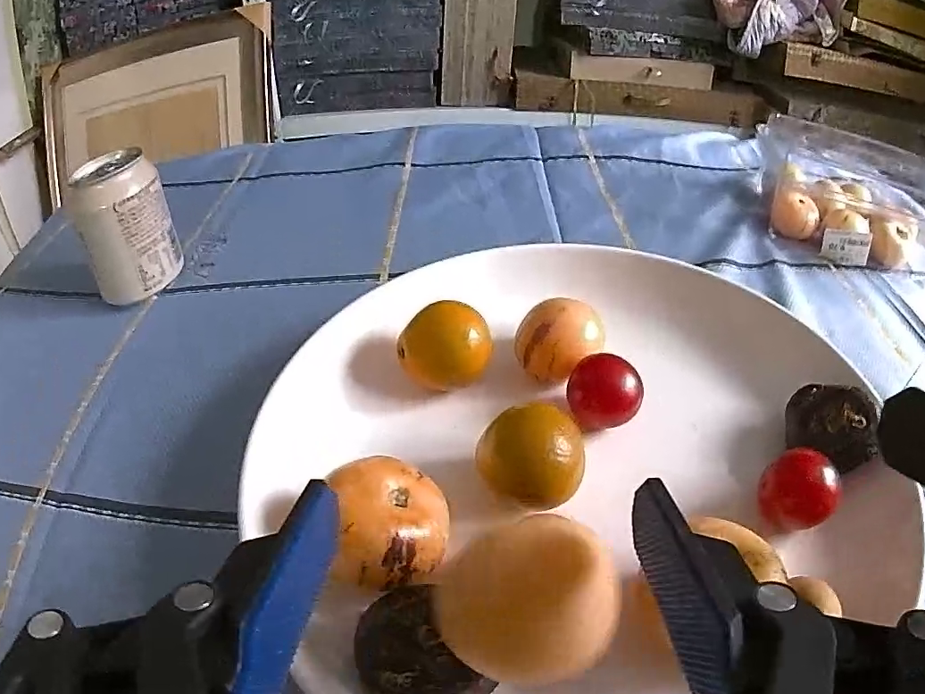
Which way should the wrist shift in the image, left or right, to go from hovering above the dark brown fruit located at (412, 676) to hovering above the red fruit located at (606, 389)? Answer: right
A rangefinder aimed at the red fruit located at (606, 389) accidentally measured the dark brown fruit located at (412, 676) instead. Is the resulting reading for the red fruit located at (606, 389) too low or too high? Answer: too low
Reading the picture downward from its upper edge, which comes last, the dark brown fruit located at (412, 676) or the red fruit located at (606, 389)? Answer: the dark brown fruit
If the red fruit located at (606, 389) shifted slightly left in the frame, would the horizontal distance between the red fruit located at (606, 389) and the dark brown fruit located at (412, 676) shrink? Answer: yes
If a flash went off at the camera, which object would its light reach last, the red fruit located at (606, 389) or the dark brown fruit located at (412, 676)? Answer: the red fruit
